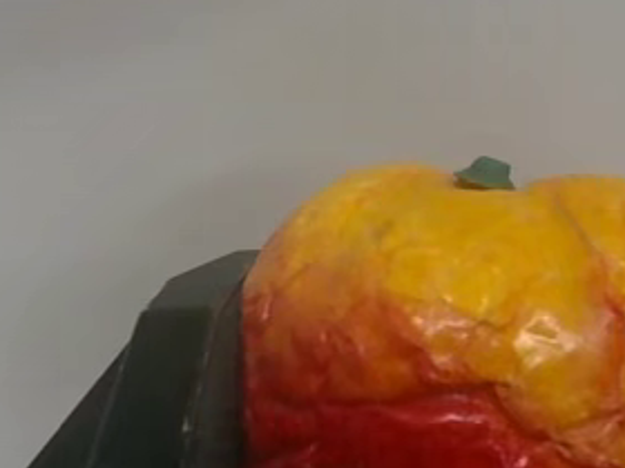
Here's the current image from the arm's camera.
From the viewpoint of this shot, is point (315, 351) under 30 millimetres away?

No.

From the viewpoint of this shot, is point (184, 435) under 130 millimetres away?

Yes.

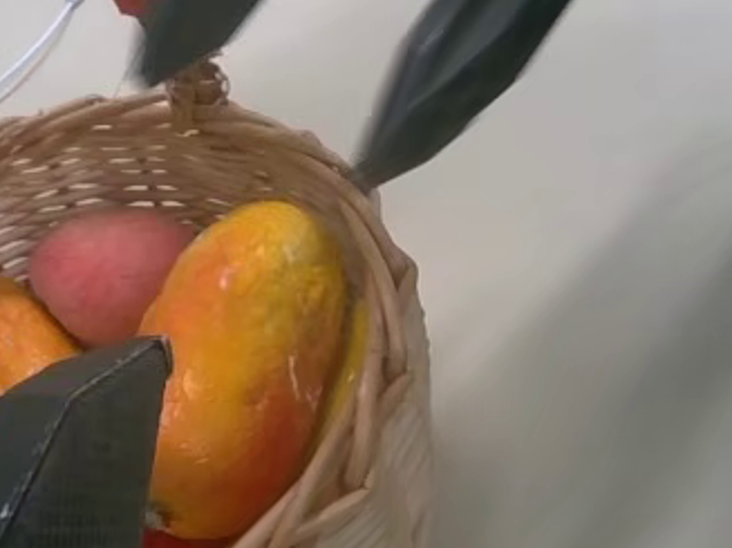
From the viewpoint of this shot, is point (220, 162) under 100 millimetres away?

No.

From the viewpoint of this shot, is point (218, 115) under 130 millimetres away?

No.

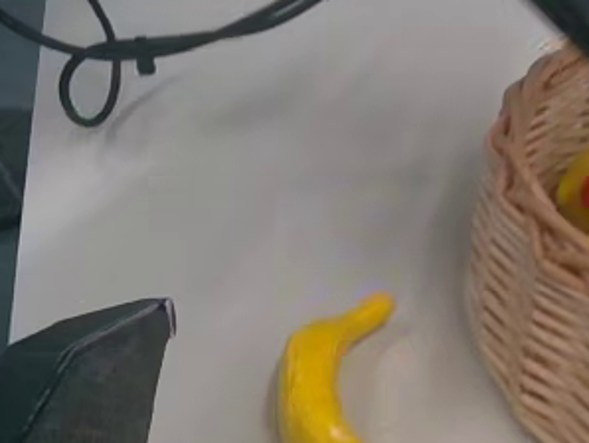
From the viewpoint of this shot, is point (208, 248) under 200 millimetres away?

No.

From the viewpoint of this shot, is point (281, 293) under 500 millimetres away?

Yes.

